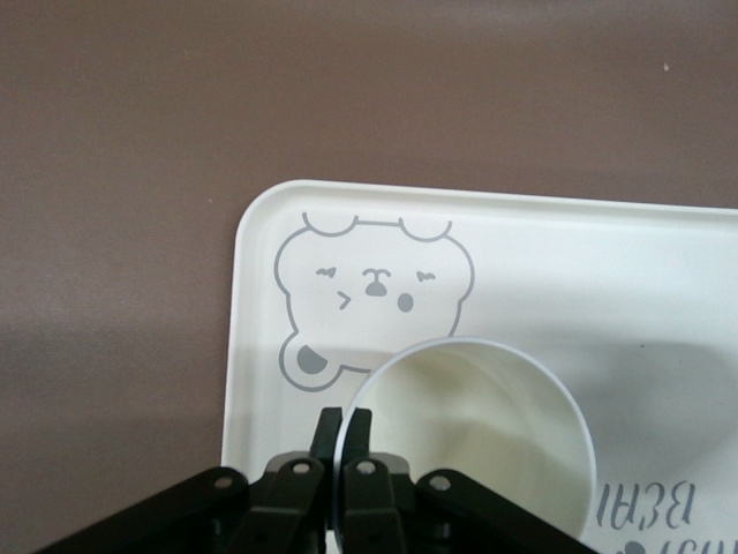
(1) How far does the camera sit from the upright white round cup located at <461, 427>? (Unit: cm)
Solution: 21.4 cm
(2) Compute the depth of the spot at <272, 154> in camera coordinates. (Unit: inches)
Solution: 9.3 in
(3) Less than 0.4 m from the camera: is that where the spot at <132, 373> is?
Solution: yes
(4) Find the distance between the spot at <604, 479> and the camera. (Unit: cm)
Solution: 23.2 cm
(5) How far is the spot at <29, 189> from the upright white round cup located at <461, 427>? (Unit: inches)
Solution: 9.6 in
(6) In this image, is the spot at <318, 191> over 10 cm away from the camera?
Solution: yes
